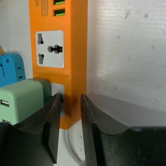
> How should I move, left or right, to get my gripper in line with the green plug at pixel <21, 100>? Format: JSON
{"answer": "left"}
